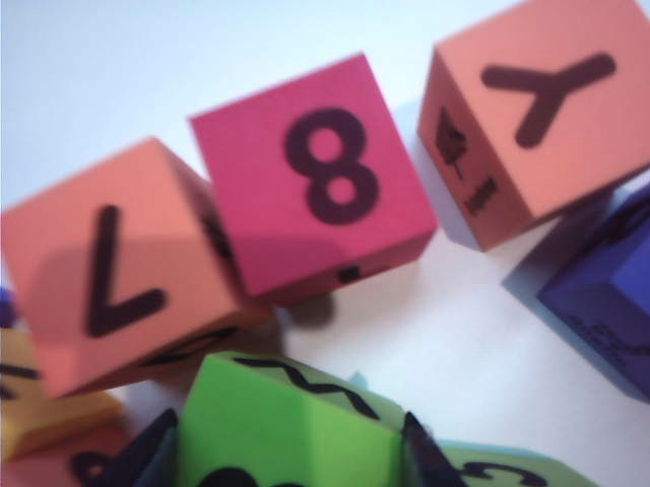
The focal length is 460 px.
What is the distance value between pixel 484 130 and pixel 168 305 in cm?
8.8

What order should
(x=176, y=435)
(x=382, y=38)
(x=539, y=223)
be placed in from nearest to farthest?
(x=176, y=435), (x=539, y=223), (x=382, y=38)

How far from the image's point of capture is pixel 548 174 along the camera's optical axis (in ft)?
0.358

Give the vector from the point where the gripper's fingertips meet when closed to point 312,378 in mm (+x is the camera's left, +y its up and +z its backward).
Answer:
(-4, 2, -29)

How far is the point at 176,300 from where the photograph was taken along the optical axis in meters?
0.112

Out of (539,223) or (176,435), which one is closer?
(176,435)

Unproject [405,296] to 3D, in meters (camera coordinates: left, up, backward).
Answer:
(-0.025, -0.018, -0.157)

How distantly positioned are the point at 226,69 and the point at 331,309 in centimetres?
10.0

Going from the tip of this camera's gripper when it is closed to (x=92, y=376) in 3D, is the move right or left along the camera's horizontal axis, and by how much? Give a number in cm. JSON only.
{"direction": "left", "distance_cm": 4.8}

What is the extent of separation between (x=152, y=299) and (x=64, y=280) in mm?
23

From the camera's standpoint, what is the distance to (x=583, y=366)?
0.149 m

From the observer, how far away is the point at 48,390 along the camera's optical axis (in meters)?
0.111

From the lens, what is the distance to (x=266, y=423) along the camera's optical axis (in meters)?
0.097

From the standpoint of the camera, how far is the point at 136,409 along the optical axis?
0.515 feet

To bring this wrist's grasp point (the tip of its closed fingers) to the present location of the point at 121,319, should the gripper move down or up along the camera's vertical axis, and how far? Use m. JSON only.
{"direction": "up", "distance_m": 0.020}

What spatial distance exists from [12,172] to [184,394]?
0.353ft

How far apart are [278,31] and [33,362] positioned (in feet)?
0.470

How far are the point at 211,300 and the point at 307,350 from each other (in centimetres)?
5.4

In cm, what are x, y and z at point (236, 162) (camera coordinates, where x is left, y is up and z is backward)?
(2.5, 2.1, -11.7)

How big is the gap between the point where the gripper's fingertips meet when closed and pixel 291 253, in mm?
40

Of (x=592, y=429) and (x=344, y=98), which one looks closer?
(x=344, y=98)

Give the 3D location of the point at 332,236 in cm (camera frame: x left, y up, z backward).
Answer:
(0.0, 0.2, -11.2)

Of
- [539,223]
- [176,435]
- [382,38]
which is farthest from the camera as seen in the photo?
[382,38]

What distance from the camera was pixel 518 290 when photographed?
0.155 meters

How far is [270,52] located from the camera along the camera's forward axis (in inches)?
6.94

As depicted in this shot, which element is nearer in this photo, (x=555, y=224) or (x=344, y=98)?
(x=344, y=98)

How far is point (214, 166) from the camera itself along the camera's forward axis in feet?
0.383
